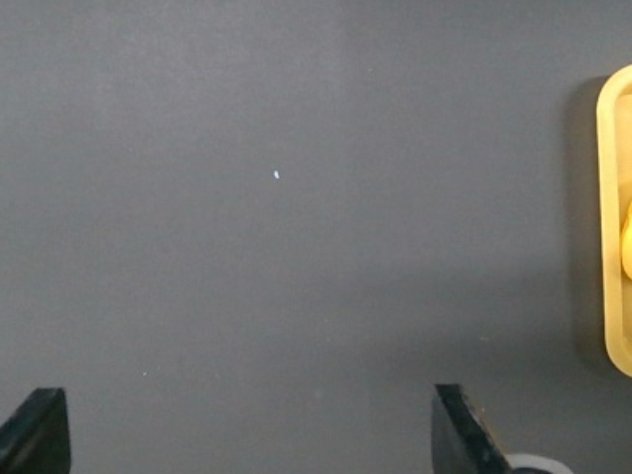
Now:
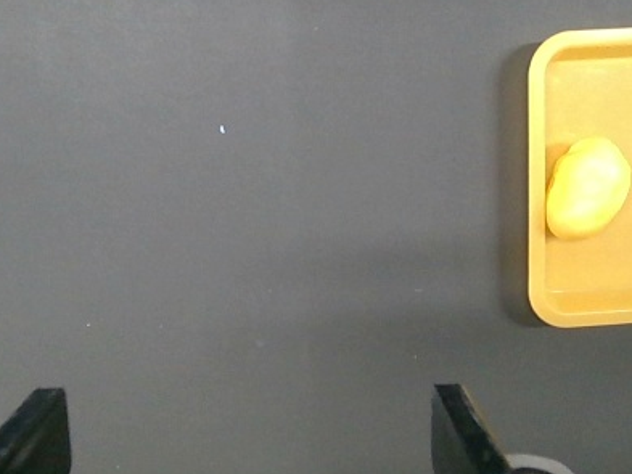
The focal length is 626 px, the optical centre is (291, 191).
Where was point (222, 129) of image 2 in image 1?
[276, 174]
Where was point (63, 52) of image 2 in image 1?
[119, 102]
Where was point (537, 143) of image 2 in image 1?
[609, 182]
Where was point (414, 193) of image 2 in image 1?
[476, 236]
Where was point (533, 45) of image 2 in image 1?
[600, 79]
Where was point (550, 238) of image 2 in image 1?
[627, 283]
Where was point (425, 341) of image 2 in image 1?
[493, 392]
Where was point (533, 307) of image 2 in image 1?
[610, 357]
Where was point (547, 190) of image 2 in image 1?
[622, 232]
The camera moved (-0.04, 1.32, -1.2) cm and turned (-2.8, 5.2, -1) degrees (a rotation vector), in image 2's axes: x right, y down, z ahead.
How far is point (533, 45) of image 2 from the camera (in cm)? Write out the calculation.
Match in image 1: (600, 79)
Lens distortion: small
Corrected for the turn = (600, 79) rotated by (2.8, -5.2, 1) degrees = (537, 57)
Disparity in y = 57 - 45 = 12 px
Pixels from centre = 57 - 191 = -134 px
Depth = (focal length × move down - pixels from centre × move ahead) / disparity = (626 × 1.32 - (-134) × (-1.2)) / 12 = (826.32 - 160.8) / 12 = 665.52 / 12 = 55.5 cm
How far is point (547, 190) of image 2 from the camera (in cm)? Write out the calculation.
Match in image 1: (622, 232)
Lens distortion: small
Corrected for the turn = (622, 232) rotated by (2.8, -5.2, 1) degrees = (551, 205)
Disparity in y = 205 - 190 = 15 px
Pixels from centre = 205 - 191 = 14 px
Depth = (focal length × move down - pixels from centre × move ahead) / disparity = (626 × 1.32 - 14 × (-1.2)) / 15 = (826.32 - (-16.8)) / 15 = 843.12 / 15 = 56.2 cm
